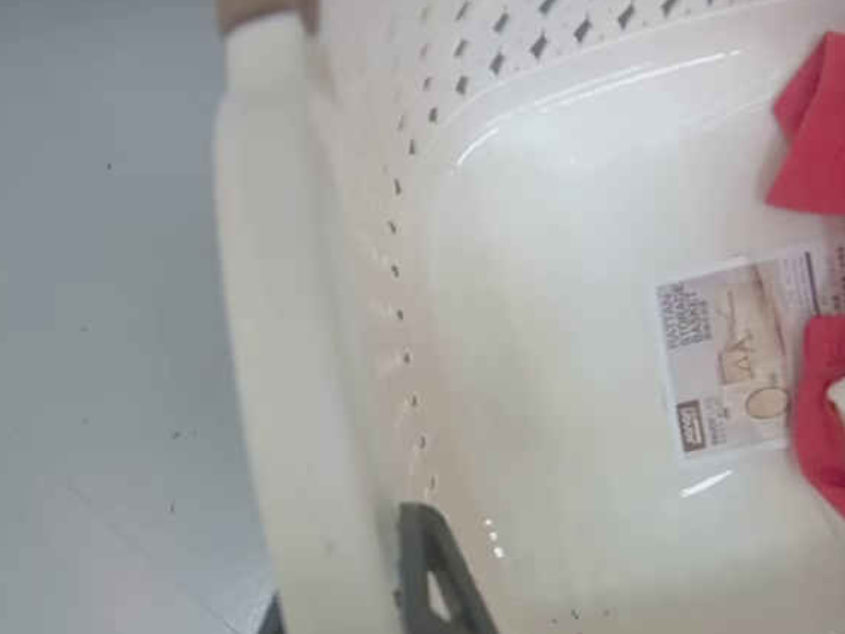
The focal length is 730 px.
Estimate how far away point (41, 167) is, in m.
0.23
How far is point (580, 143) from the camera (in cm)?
20.6
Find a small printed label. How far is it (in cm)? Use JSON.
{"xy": [743, 355], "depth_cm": 21.6}
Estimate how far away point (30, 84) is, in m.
0.23
